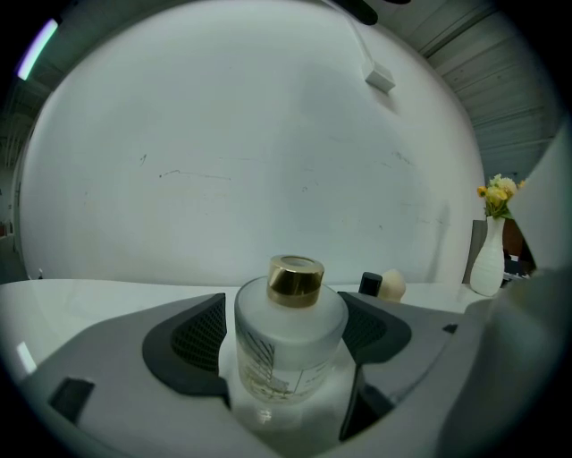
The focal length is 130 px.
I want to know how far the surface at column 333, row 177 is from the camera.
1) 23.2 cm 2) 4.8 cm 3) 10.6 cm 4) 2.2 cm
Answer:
1
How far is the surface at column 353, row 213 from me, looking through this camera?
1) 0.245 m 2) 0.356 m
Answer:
1
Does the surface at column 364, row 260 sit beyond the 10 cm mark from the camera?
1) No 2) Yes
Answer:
2
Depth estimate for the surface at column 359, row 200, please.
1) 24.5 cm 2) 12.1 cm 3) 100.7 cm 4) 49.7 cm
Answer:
1
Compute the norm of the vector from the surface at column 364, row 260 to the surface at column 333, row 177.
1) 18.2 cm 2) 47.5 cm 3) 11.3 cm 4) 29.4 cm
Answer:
1
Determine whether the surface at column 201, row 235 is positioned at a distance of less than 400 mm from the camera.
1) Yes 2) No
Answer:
1
